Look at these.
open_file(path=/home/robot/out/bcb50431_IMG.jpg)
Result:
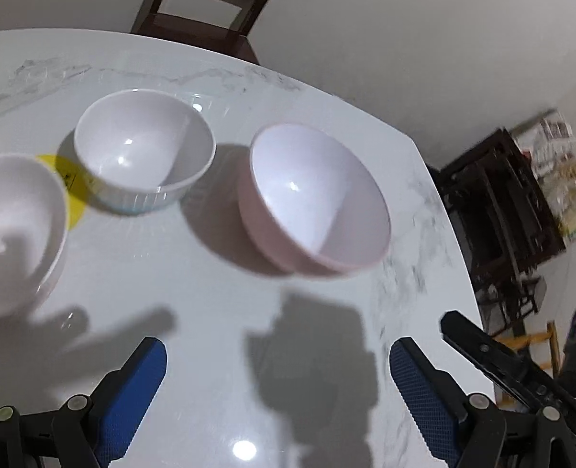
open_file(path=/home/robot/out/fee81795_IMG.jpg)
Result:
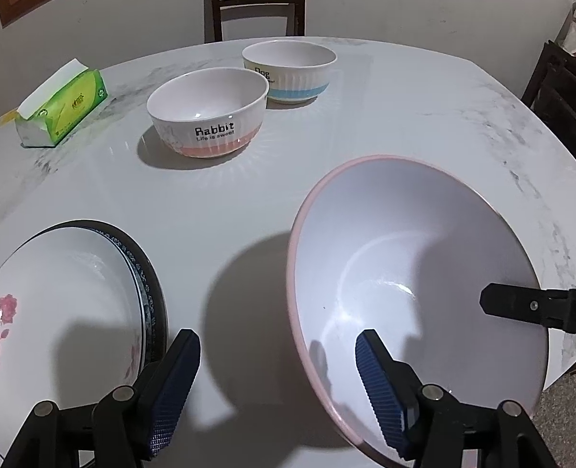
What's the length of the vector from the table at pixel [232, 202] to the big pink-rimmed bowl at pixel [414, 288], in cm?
15.6
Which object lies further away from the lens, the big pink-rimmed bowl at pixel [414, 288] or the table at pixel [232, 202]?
table
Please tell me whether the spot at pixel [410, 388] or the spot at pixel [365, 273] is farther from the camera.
spot at pixel [365, 273]
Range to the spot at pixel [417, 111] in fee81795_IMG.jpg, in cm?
35.9
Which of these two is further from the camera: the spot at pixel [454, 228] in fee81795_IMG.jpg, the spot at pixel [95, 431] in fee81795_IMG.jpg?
spot at pixel [454, 228] in fee81795_IMG.jpg
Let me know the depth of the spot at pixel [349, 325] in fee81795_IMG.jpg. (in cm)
16.4
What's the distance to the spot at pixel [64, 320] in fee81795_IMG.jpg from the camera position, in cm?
16.0
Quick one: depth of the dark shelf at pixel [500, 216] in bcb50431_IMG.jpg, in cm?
148.2
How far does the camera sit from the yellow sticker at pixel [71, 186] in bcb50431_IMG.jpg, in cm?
20.1
